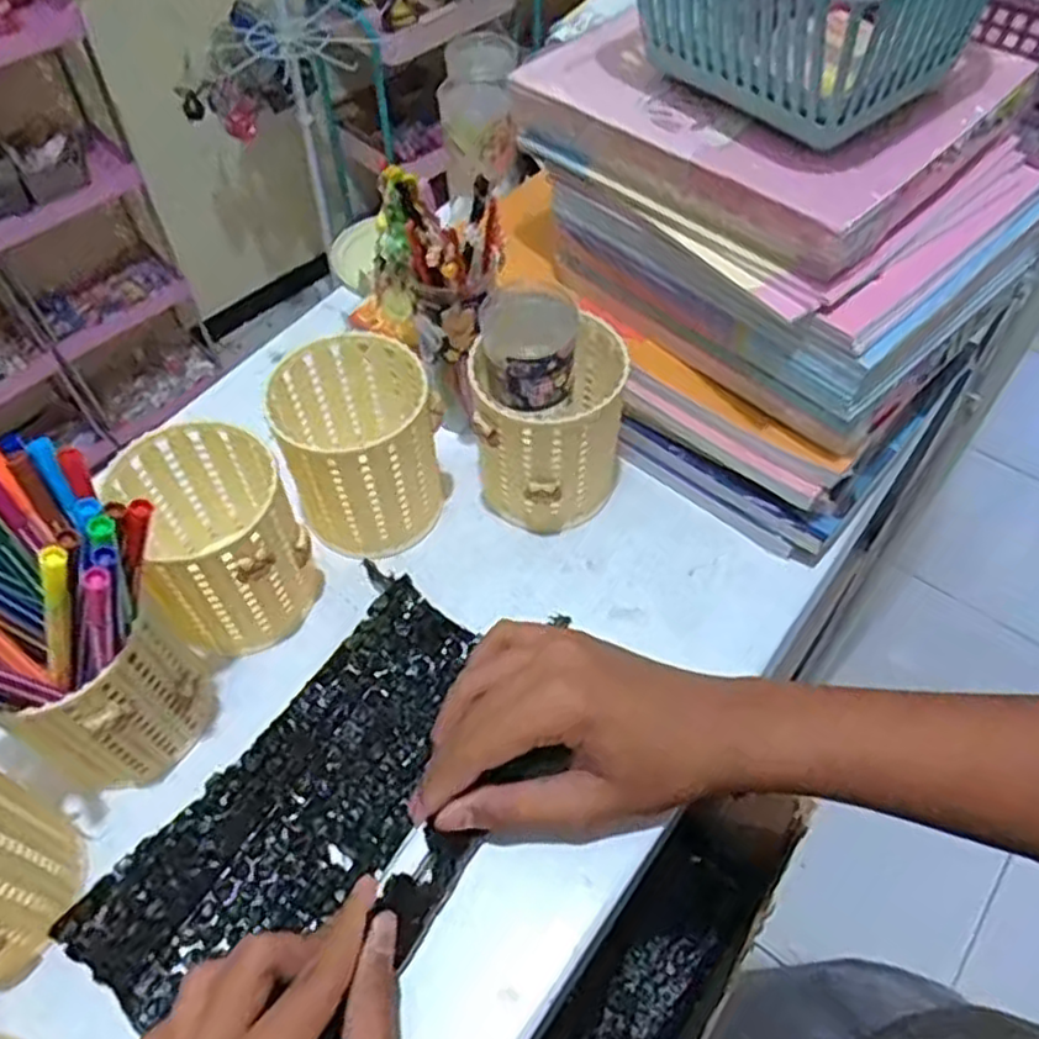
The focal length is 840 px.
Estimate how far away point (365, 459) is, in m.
0.434
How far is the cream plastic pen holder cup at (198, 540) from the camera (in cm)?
44.4
